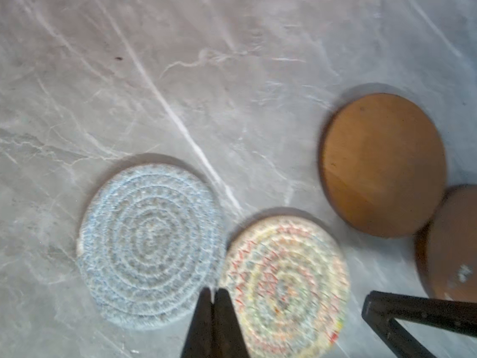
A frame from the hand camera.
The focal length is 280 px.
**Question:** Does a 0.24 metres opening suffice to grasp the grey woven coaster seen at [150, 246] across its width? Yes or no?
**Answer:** yes

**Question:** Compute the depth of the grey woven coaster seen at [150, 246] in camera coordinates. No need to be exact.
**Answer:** approx. 20 centimetres

